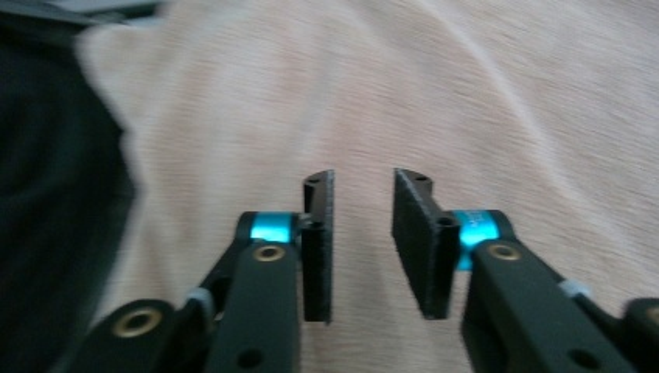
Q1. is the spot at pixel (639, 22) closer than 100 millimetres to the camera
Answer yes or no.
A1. No.

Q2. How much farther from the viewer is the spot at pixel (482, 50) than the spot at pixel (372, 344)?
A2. About 76 millimetres.

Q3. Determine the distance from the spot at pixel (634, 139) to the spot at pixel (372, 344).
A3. About 169 millimetres.

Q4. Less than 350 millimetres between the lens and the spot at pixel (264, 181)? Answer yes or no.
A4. Yes.

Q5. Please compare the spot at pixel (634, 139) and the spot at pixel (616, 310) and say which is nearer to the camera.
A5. The spot at pixel (616, 310).

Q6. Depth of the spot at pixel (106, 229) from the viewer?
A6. About 227 millimetres.

